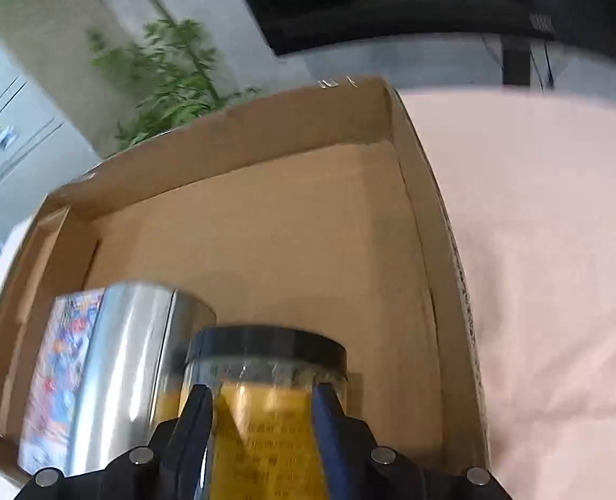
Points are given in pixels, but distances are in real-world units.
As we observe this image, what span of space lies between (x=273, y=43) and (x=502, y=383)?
715mm

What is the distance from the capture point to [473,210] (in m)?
0.288

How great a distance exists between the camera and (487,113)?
371mm

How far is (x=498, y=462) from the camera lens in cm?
16.6

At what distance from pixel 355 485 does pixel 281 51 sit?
752mm

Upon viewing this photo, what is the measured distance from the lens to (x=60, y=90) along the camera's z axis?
1.923ft

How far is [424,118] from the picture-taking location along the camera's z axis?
1.256 ft

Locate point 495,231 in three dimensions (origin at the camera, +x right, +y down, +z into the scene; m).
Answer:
(0.176, -0.024, 0.269)

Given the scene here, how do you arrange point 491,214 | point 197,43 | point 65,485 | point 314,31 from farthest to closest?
1. point 197,43
2. point 314,31
3. point 491,214
4. point 65,485

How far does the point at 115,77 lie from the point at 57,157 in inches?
12.51

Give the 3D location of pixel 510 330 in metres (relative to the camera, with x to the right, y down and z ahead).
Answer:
(0.163, 0.054, 0.218)

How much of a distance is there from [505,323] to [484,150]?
0.690 ft

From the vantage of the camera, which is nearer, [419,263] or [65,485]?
[65,485]

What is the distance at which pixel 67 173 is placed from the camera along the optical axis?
0.731 metres

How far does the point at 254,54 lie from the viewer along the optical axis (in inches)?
33.96

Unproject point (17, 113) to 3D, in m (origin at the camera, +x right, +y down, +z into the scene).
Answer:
(-0.711, -0.409, 0.538)

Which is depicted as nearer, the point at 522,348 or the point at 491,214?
the point at 522,348

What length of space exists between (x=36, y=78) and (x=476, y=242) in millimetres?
924

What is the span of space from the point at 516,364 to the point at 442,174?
0.662 feet

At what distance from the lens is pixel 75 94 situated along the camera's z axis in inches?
25.18

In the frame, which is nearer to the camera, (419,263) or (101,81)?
(419,263)

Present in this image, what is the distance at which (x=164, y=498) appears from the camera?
54 mm

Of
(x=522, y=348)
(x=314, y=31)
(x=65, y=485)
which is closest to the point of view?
(x=65, y=485)
